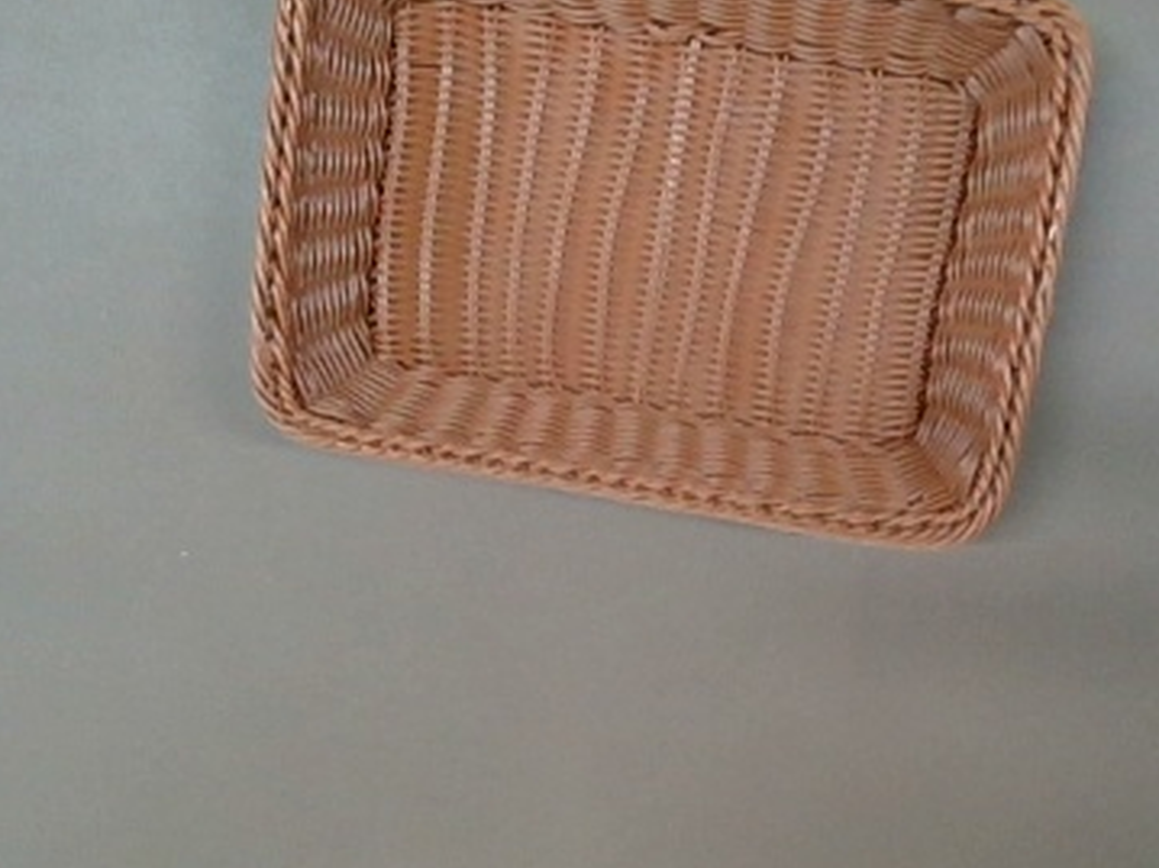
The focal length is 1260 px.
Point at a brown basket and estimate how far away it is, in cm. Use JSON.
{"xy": [653, 211], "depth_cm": 59.6}
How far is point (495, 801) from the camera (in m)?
0.666
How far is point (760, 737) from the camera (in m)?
0.655
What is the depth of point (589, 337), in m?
0.610
